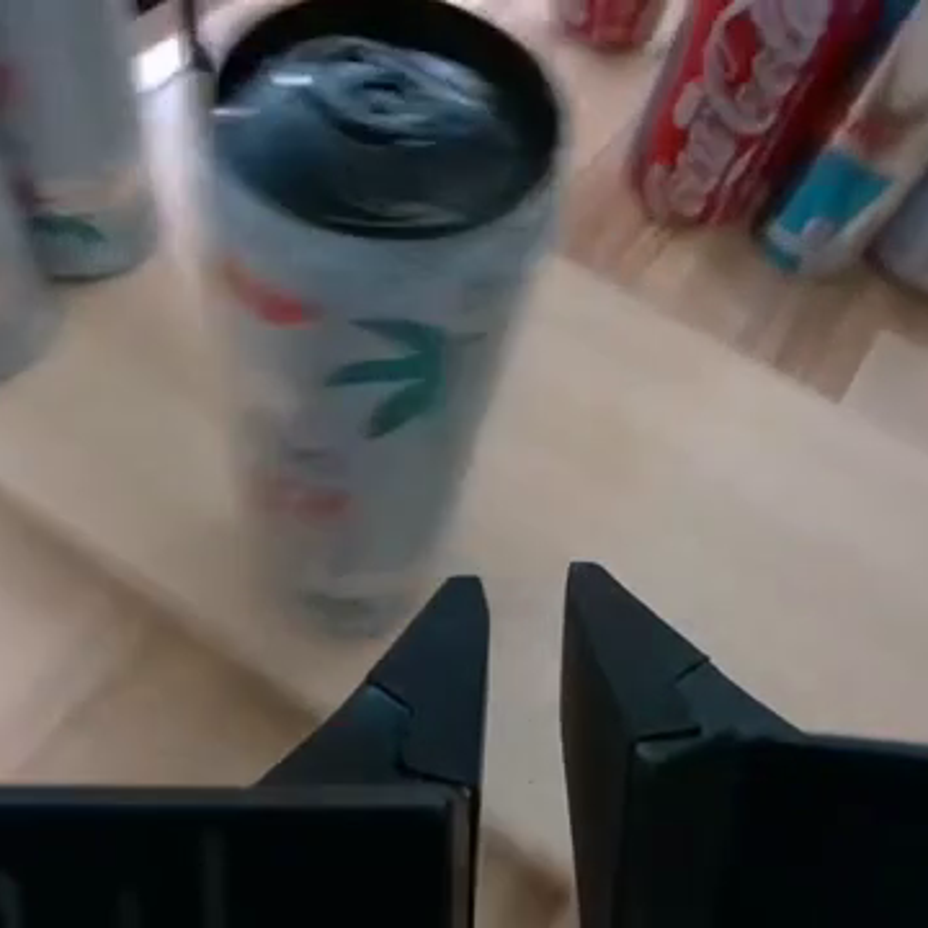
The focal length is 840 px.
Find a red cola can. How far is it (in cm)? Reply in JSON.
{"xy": [761, 52], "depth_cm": 33.3}
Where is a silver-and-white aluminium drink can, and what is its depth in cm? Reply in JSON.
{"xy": [385, 132], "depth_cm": 12.3}
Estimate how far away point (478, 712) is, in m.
0.068
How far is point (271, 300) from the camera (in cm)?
13.0
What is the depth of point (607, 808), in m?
0.079
